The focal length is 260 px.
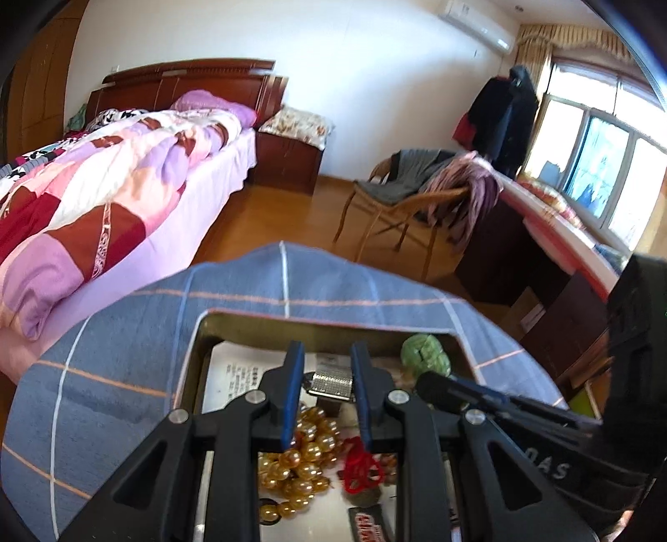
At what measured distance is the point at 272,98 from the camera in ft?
5.036

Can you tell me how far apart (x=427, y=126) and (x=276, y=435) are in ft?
8.353

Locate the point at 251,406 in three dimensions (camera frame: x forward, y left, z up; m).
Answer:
(0.074, 0.024, -0.040)

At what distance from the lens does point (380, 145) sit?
2021 mm

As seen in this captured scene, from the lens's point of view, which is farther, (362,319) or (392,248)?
(392,248)

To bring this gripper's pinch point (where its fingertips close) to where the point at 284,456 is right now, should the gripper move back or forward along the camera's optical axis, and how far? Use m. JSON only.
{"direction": "back", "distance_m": 0.026}

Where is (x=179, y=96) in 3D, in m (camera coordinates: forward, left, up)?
(1.370, 1.166, 1.496)

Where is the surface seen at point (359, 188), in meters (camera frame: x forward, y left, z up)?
(1.117, -0.157, 0.442)

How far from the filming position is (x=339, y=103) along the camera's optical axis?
1753 mm

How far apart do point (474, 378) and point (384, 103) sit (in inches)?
91.28

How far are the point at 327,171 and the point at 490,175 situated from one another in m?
1.575

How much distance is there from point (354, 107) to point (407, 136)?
551mm

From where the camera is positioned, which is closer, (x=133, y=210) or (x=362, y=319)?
(x=362, y=319)

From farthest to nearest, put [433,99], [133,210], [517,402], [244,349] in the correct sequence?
[433,99]
[133,210]
[244,349]
[517,402]

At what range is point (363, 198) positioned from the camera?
3.561 feet

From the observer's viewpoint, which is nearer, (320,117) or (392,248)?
(392,248)

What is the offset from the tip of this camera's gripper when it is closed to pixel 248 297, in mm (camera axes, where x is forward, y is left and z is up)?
(85, 67, 23)

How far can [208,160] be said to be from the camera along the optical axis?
92.3cm

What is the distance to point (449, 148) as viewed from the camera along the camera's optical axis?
2028mm

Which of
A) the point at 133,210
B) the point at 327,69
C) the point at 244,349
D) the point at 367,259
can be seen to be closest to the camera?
the point at 244,349

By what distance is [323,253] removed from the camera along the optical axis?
0.972 ft

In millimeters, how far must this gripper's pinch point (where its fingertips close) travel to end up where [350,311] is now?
109

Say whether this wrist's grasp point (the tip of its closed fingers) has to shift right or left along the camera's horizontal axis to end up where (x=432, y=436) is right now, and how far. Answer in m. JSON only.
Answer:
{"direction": "right", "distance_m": 0.031}

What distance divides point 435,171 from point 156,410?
1301mm

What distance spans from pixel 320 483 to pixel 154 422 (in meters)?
0.110

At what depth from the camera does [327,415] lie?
139 mm

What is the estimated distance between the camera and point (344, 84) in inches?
64.83
